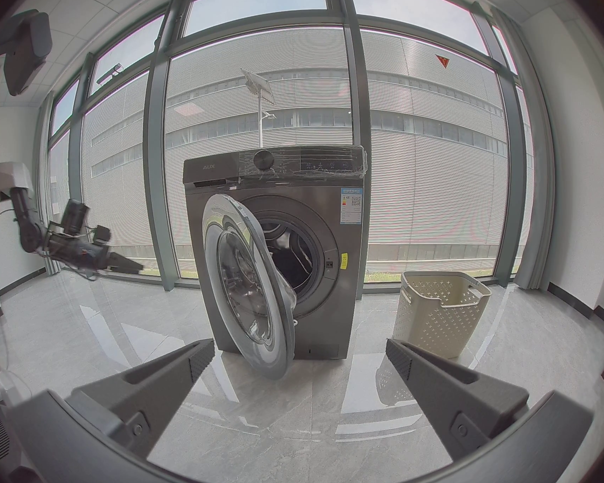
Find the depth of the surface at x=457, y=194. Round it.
About 1.07 meters

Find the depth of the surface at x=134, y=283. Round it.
About 1.35 meters

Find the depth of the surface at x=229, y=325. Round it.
About 0.55 meters

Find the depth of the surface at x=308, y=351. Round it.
About 0.69 meters

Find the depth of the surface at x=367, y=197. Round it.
About 1.03 meters

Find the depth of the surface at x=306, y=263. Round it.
About 0.64 meters

